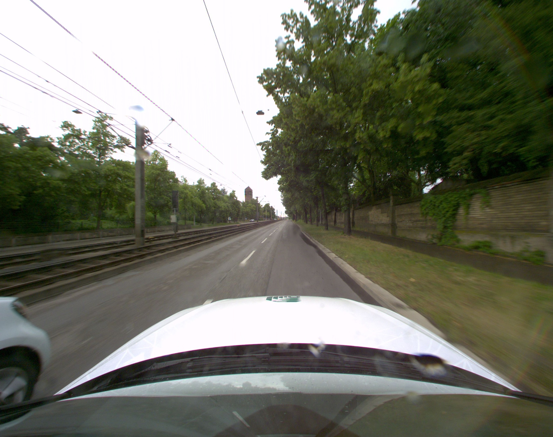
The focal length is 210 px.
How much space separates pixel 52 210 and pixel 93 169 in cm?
722

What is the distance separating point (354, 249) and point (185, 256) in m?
6.75

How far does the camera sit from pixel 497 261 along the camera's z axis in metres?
6.10

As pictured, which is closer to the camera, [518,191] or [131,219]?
[518,191]

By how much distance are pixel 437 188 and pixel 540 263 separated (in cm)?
576

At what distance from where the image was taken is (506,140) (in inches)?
210

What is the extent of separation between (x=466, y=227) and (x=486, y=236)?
99cm

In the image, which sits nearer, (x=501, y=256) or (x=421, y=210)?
(x=501, y=256)

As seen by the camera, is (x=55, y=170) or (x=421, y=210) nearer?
(x=421, y=210)

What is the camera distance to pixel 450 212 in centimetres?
895

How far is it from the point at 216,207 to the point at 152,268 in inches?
1796

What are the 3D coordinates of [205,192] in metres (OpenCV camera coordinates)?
(-16.81, -5.53, 46.70)

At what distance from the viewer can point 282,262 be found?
23.6ft

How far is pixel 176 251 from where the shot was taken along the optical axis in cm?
871

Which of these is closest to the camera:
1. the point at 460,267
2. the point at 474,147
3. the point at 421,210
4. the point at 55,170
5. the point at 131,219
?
the point at 460,267

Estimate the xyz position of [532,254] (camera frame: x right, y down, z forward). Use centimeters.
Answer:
(732, 106, 600)

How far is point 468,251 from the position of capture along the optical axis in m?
7.59

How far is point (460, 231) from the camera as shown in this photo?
28.4 feet

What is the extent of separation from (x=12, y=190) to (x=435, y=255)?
80.6ft

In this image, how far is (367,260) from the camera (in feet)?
20.4

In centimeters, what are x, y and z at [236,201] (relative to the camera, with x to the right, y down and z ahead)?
(-1601, -554, 7460)

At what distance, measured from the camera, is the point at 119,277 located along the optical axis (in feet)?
17.6

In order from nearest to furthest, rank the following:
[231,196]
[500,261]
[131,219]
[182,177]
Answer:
[500,261] < [131,219] < [182,177] < [231,196]
